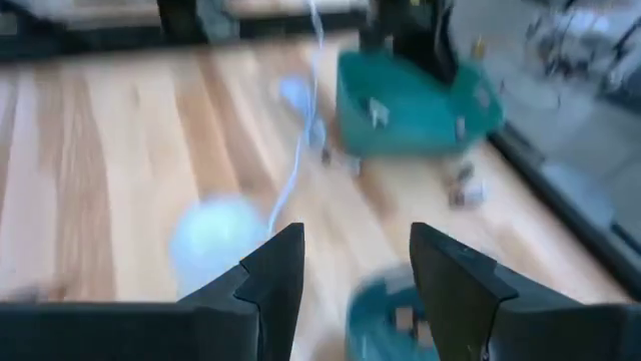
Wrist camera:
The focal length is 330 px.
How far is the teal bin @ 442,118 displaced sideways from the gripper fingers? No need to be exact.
17 cm right
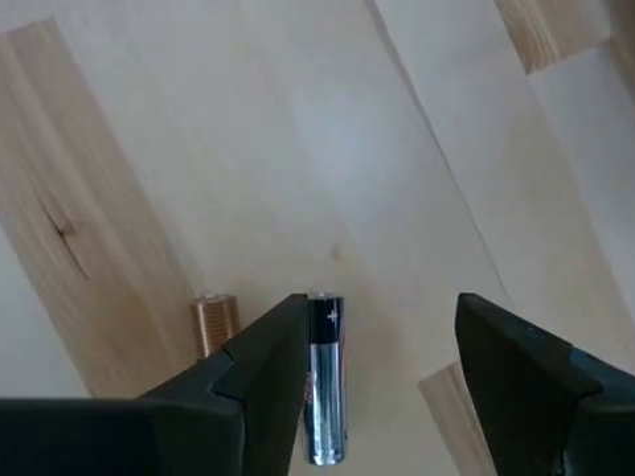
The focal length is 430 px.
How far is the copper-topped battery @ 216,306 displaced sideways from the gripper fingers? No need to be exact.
5 cm left
